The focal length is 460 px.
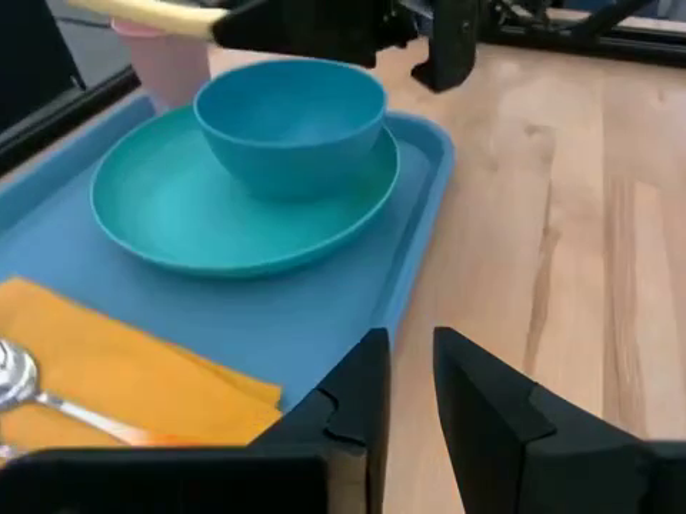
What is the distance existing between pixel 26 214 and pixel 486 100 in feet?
1.554

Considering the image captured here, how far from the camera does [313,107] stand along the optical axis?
0.413 m

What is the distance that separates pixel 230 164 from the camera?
333 mm

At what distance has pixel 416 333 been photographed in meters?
0.299

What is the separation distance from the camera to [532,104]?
0.519 meters

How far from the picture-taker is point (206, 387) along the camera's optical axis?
0.864 feet

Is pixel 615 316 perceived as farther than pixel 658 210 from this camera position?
No

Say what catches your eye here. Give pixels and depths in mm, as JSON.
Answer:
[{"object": "teal bowl", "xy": [292, 122], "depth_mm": 421}, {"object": "round teal plate", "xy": [175, 214], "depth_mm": 384}, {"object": "orange napkin", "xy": [90, 363], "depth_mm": 279}]

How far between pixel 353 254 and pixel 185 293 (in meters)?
0.123

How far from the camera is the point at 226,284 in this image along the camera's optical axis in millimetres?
332

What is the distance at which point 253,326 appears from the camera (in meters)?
0.305

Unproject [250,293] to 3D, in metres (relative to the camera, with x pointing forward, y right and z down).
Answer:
(0.326, -0.064, 0.025)

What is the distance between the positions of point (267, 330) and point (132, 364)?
82 mm

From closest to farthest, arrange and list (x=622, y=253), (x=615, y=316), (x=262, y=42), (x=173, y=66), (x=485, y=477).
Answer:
(x=485, y=477) → (x=262, y=42) → (x=615, y=316) → (x=622, y=253) → (x=173, y=66)

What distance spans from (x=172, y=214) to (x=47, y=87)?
2660mm

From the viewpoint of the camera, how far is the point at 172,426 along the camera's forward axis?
254mm

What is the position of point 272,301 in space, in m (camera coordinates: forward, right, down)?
(0.320, -0.048, 0.031)

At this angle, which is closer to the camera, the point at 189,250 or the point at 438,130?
the point at 189,250
